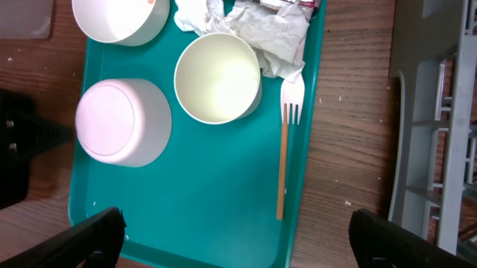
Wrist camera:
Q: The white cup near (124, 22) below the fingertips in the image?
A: No
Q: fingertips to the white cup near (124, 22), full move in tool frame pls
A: 15.1 cm to the left; 7.2 cm up; 28.0 cm forward
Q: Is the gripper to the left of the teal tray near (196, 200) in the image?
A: No
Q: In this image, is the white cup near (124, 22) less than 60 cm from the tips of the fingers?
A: Yes
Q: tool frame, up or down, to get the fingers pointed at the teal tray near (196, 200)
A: Down
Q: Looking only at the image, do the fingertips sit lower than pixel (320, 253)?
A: No
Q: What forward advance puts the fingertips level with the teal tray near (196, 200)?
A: Approximately 16.4 cm
